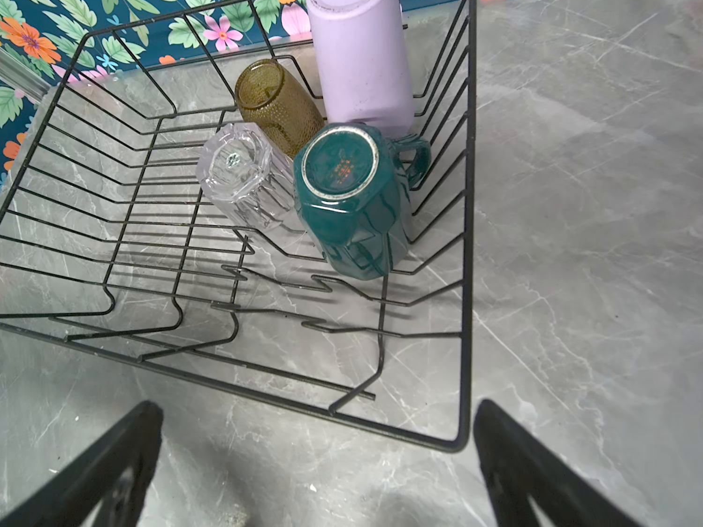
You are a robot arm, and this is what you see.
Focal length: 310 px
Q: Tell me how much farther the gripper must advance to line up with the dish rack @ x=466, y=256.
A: 9 centimeters ahead.
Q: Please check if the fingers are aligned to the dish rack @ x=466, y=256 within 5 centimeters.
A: nope
